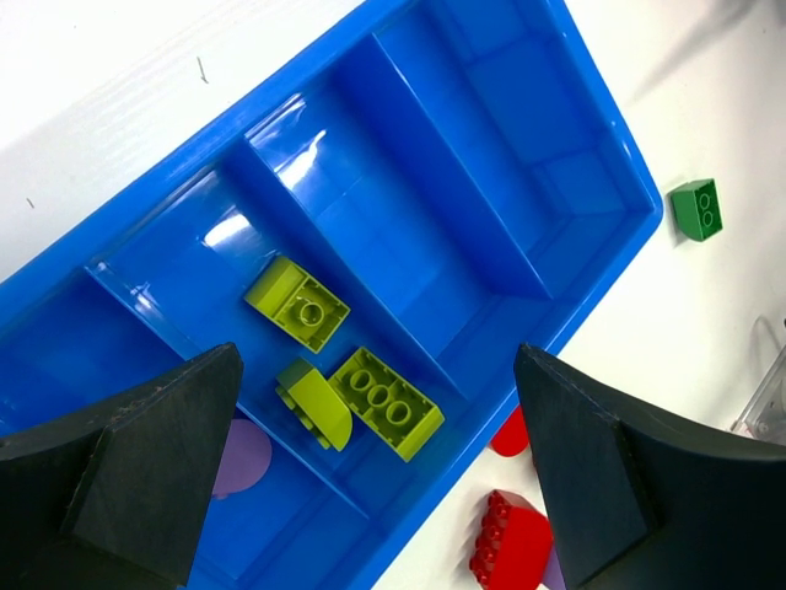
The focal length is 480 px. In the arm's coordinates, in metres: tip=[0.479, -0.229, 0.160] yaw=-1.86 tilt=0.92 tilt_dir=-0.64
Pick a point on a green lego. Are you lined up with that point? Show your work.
Green lego: pixel (287, 295)
Spot straight below the gripper: (290, 324)
Gap right in the picture: about -0.002 m
Gap up in the picture: about 0.016 m
Picture right, in the arm's axes = (cos(yaw), sin(yaw)) = (cos(-1.86), sin(-1.86)) = (-0.285, -0.958)
Picture up, in the arm's axes = (-sin(yaw), cos(yaw)) = (0.958, -0.285)
Move = gap right * picture right + gap up * picture up = -0.002 * (-0.285, -0.958) + 0.016 * (0.958, -0.285) = (0.016, -0.003) m
Goal = tip + move = (0.479, -0.229) + (0.016, -0.003) = (0.495, -0.232) m
Length of the move = sqrt(0.016^2 + (-0.003)^2) = 0.016 m
Lined up (within 0.02 m)? 0.016 < 0.02, so yes
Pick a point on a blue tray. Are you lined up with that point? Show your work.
Blue tray: pixel (440, 159)
Spot straight below the gripper: (290, 324)
Gap right in the picture: about 0.077 m
Gap up in the picture: about 0.090 m
Picture right, in the arm's axes = (cos(yaw), sin(yaw)) = (cos(-1.86), sin(-1.86)) = (-0.285, -0.958)
Picture up, in the arm's axes = (-sin(yaw), cos(yaw)) = (0.958, -0.285)
Move = gap right * picture right + gap up * picture up = 0.077 * (-0.285, -0.958) + 0.090 * (0.958, -0.285) = (0.064, -0.099) m
Goal = tip + move = (0.479, -0.229) + (0.064, -0.099) = (0.543, -0.328) m
Length of the move = sqrt(0.064^2 + (-0.099)^2) = 0.118 m
Lined up (within 0.02 m)? 0.118 >= 0.02, so no
